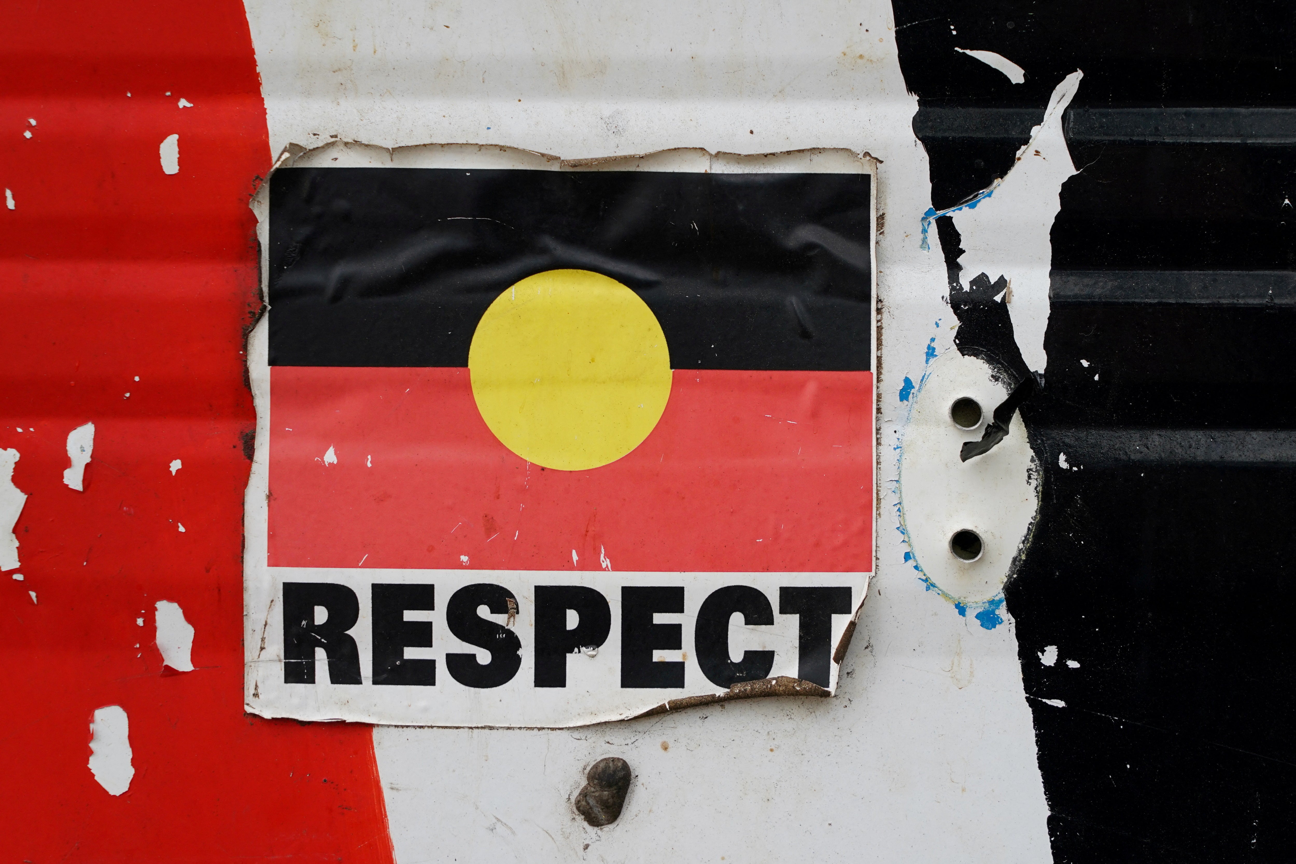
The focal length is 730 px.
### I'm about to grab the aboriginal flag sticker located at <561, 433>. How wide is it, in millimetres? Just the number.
144

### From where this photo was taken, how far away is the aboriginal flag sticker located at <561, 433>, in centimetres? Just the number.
17.7

